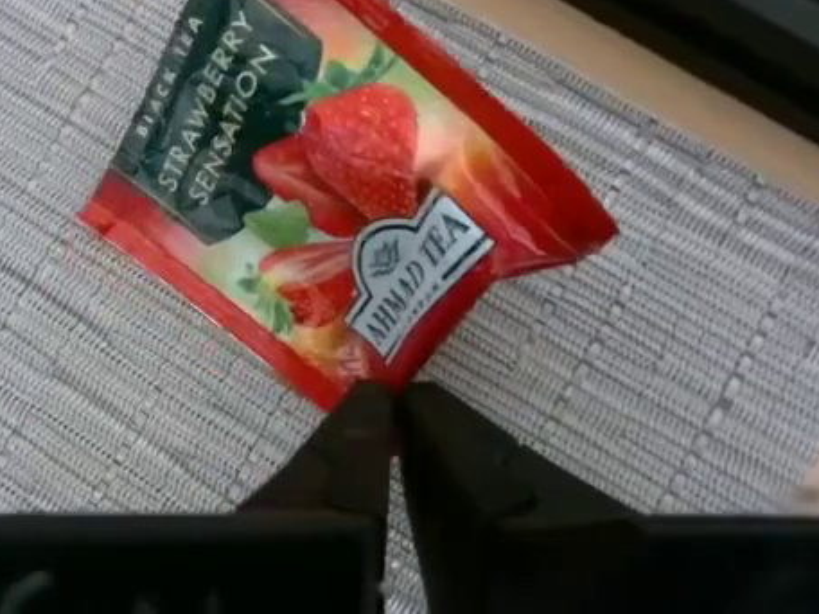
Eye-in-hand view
Q: What's the distance to the red strawberry tea sachet from the camera position? (Unit: m) Roughly is fine. Format: JSON
A: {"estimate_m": 0.10}
Q: Measure the red strawberry tea sachet at (329, 191) to the white label at (413, 254), straight line. (Unit: m) Roughly is fine. Format: JSON
A: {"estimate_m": 0.02}
Q: From end to end, how long is the white label at (413, 254)? (Unit: m) Roughly is fine. Format: JSON
A: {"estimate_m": 0.03}
